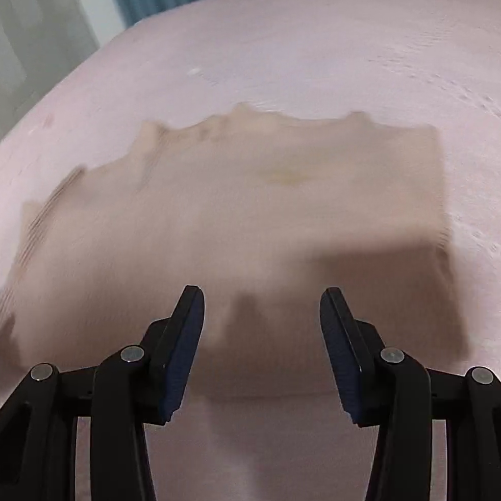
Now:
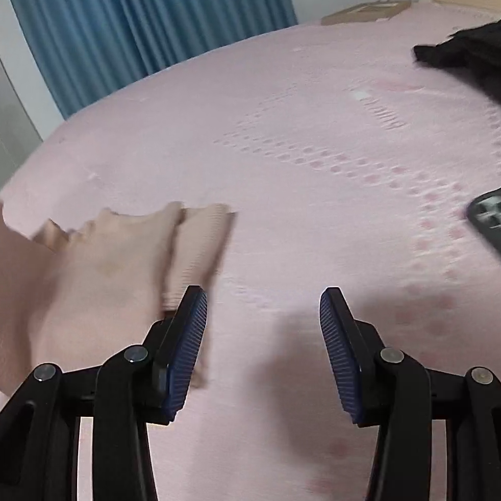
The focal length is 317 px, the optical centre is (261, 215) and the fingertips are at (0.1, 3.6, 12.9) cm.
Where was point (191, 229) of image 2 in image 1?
[409, 149]
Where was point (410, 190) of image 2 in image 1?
out of view
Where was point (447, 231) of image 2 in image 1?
out of view
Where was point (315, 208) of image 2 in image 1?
out of view
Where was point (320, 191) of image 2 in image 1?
out of view
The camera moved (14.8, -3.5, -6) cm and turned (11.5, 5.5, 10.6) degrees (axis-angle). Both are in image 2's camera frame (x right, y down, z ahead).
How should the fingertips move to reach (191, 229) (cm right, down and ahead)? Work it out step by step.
Same point in image 1: (409, 149)
Lens distortion: large, but it has little effect on this depth
Corrected for the turn = (409, 149) rotated by (-11.5, -5.5, -10.6) degrees = (362, 193)
Disparity in x = 362 - 191 = 171 px
Pixels from centre = 362 - 261 = 101 px
Depth = (focal length * move right - pixels from centre * move ahead) / disparity = (317 * 14.8 - 101 * (-6)) / 171 = (4691.6 - (-606)) / 171 = 5297.6 / 171 = 31.0 cm
Right of the camera: about -7.0 cm
Down from the camera: about 1.4 cm
From the fingertips = (right, down, depth) - fingertips = (-7.0, 1.4, 31.0) - (0.1, 3.6, 12.9) = (-7.1, -2.2, 18.1) cm
Would closing now pinch that exact spot? no
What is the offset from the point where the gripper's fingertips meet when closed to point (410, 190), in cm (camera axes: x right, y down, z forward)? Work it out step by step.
Same point in image 1: out of view, so can't triangulate
Estimated depth: about 27.4 cm
Right of the camera: about 14.1 cm
Down from the camera: about -2.4 cm
From the fingertips = (right, down, depth) - fingertips = (14.1, -2.4, 27.4) - (0.1, 3.6, 12.9) = (14.0, -6.0, 14.5) cm
Would closing now pinch that exact spot? no
